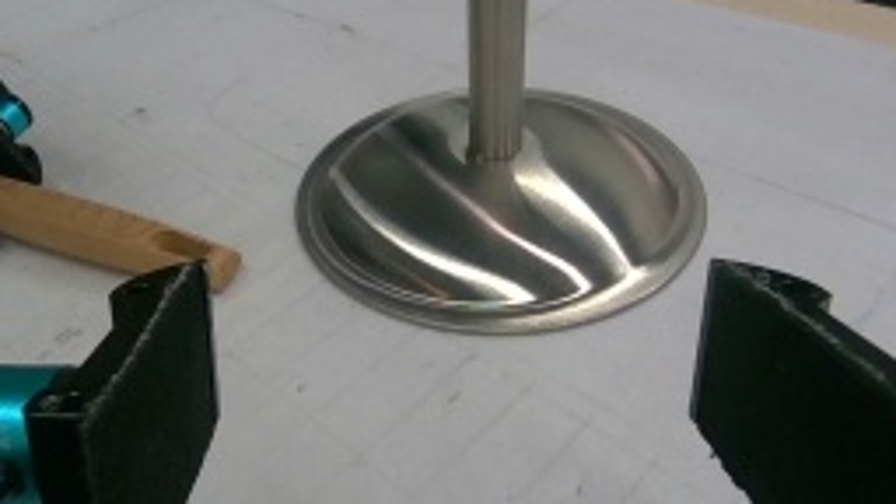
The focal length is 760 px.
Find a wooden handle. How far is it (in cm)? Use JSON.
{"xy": [36, 215], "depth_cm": 27.0}
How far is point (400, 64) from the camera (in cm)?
36.7
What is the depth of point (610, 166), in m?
0.272
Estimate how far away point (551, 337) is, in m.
0.225
